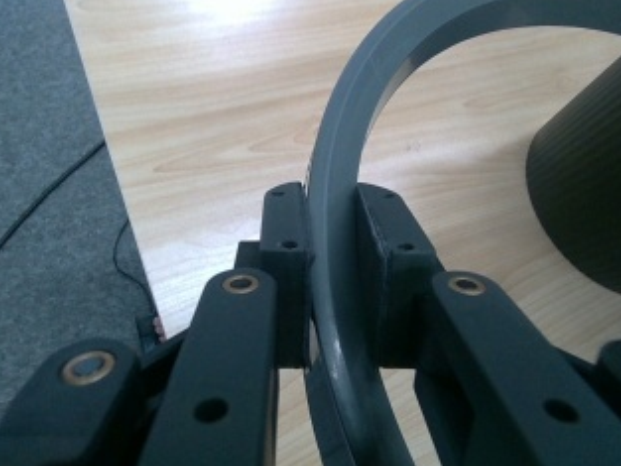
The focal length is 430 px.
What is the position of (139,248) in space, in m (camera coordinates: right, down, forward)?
(-0.120, 0.011, 0.298)

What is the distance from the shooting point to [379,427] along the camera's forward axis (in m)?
0.081

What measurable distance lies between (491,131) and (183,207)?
294 mm

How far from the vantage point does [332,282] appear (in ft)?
0.304

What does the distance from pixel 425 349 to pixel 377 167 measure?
300mm

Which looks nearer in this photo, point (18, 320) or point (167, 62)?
point (167, 62)

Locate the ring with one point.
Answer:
(350, 145)

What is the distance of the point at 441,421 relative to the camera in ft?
0.244

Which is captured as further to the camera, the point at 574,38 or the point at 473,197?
the point at 574,38

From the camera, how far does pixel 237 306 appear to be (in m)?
0.069

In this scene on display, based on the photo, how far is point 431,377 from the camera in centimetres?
7.9

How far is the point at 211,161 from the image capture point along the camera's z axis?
13.14 inches

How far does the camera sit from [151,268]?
0.295m

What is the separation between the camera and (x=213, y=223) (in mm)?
317

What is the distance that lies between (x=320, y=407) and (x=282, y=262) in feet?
0.105

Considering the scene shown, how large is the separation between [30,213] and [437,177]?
866 millimetres

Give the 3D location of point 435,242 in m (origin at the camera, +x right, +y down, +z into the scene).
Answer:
(0.102, 0.008, 0.355)

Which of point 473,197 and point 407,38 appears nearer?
point 407,38
